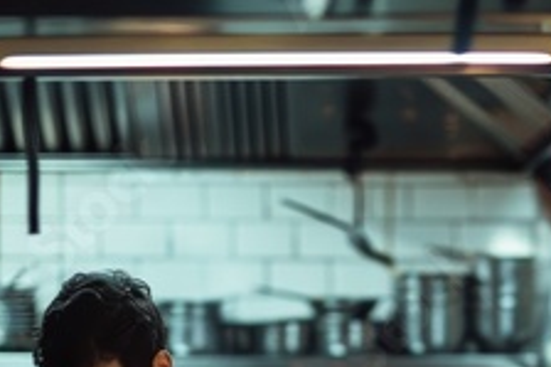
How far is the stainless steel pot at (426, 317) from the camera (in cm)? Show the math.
Edge pixels: (428, 269), (428, 353)
Actual size ≈ 30.9 cm
Size in the image = 353 − 269 = 84 px
Focal length ≈ 1680 px
Distance = focal length × actual size ÷ size in the image = 1680 × 30.9 ÷ 84 = 618.0 cm
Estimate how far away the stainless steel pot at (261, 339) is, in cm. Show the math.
Edge pixels: (219, 340), (314, 336)
Actual size ≈ 34.7 cm
Size in the image = √((314 − 219)² + (340 − 336)²) = 95 px
Distance = focal length × actual size ÷ size in the image = 1680 × 34.7 ÷ 95 = 613.6 cm
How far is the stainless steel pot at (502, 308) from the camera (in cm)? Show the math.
Edge pixels: (505, 255), (506, 351)
Actual size ≈ 35.5 cm
Size in the image = √((506 − 505)² + (351 − 255)²) = 96 px
Distance = focal length × actual size ÷ size in the image = 1680 × 35.5 ÷ 96 = 621.2 cm
